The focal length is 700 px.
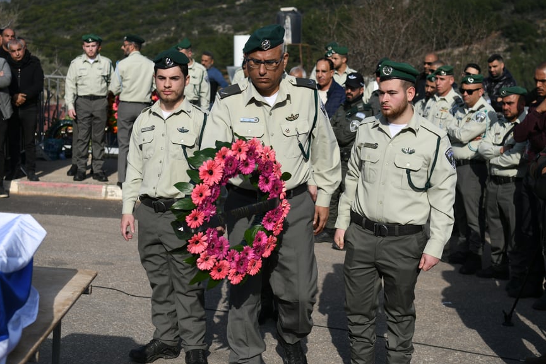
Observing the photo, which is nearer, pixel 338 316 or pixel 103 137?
pixel 338 316

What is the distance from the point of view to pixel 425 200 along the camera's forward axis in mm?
4697

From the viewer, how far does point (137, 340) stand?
557 centimetres

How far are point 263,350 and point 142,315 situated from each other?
1797 mm

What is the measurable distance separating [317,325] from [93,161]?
6849mm

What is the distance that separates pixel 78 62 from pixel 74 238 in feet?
12.0

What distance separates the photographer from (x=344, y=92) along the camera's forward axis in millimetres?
9306

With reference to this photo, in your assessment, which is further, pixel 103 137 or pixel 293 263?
pixel 103 137

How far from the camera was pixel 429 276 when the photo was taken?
25.5ft

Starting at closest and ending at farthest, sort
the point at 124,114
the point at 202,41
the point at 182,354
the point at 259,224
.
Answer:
the point at 259,224 → the point at 182,354 → the point at 124,114 → the point at 202,41

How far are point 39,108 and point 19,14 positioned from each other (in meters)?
33.9

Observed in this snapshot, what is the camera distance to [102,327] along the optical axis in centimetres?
577

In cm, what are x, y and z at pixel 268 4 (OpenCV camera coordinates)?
(-32, -1305, 5174)

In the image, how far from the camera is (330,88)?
30.8ft

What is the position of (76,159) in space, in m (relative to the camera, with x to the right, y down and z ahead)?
(-3.28, -0.37, 11.80)

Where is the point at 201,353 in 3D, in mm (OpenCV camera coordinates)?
(-513, 1235, 5078)

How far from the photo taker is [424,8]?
29.4m

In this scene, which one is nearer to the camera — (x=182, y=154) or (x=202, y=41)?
(x=182, y=154)

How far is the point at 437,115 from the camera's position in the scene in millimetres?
8727

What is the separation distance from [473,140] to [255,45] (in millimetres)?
4095

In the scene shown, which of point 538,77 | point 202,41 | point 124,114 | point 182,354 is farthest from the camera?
point 202,41

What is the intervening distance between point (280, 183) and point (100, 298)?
2784mm

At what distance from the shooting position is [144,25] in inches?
1991
